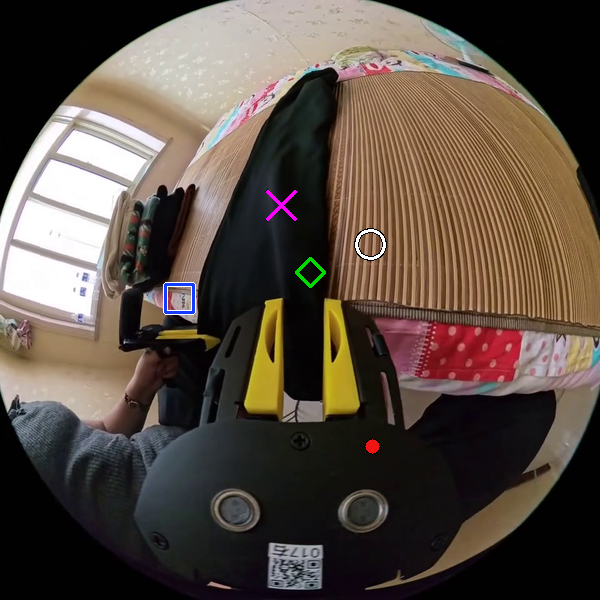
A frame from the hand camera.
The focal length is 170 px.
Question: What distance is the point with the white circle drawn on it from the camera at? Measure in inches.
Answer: 6.2

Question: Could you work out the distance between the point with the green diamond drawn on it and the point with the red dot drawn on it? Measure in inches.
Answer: 6.0

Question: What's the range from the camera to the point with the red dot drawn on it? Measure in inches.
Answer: 1.6

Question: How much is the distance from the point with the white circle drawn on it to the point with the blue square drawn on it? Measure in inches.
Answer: 16.2

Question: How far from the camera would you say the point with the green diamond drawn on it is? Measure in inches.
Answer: 6.8

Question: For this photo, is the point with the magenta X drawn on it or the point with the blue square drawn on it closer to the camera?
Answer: point with the magenta X drawn on it

